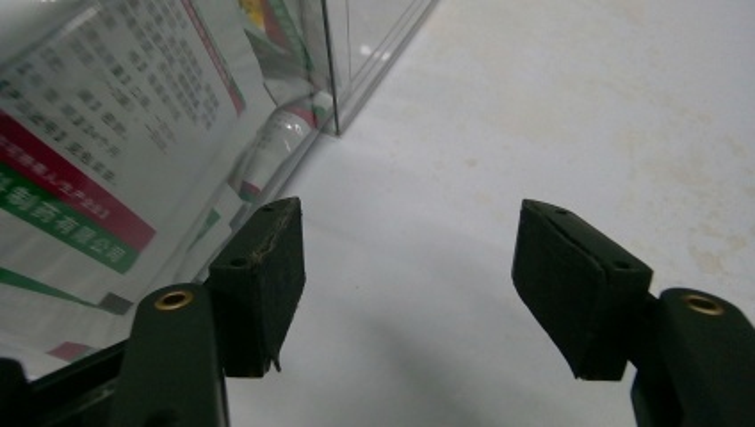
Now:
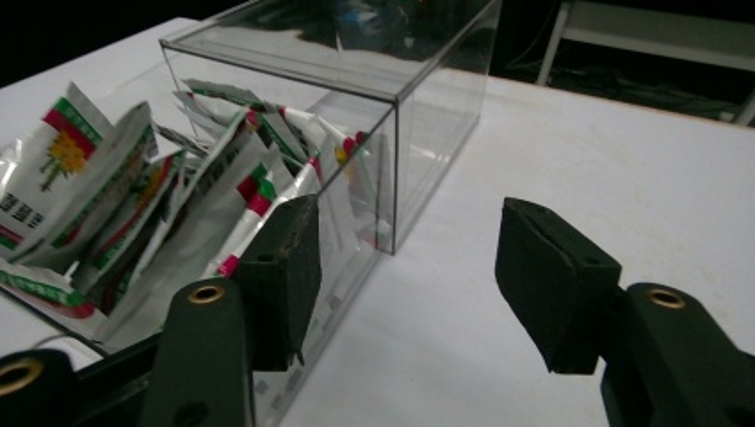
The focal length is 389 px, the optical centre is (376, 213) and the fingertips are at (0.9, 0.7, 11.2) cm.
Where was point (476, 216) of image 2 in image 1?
[448, 87]
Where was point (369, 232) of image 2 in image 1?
[303, 105]
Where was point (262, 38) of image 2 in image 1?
out of view
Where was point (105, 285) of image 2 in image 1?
out of view
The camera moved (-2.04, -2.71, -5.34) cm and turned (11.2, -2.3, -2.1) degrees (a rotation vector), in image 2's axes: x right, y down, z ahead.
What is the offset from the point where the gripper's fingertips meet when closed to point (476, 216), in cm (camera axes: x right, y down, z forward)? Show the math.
In image 1: (448, 87)
Lens distortion: small
Corrected for the turn = (448, 87) rotated by (-11.2, 2.3, 2.1) degrees = (464, 169)
Disparity in y = 169 - 216 = -47 px
Pixels from centre = 169 - 213 = -44 px
Depth = (focal length · move down - pixels from centre · move ahead) / disparity = (389 · (-2.71) - (-44) · (-5.34)) / (-47) = (-1054.19 - 234.96) / (-47) = -1289.15 / (-47) = 27.4 cm
Right of the camera = (x - centre x) · depth / focal length = (476 - 376) · 27.4 / 389 = 7.0 cm
Down from the camera = (y - centre y) · depth / focal length = (216 - 213) · 27.4 / 389 = 0.2 cm
From the fingertips = (right, down, depth) - fingertips = (7.0, 0.2, 27.4) - (0.9, 0.7, 11.2) = (6.1, -0.5, 16.2) cm
Between the fingers? no
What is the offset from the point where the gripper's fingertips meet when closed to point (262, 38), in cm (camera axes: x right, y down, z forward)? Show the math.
In image 1: out of view, so can't triangulate
Depth ≈ 28.8 cm
Right of the camera ≈ -8.5 cm
Down from the camera ≈ -13.1 cm
From the fingertips = (right, down, depth) - fingertips = (-8.5, -13.1, 28.8) - (0.9, 0.7, 11.2) = (-9.4, -13.8, 17.6) cm
Between the fingers? no
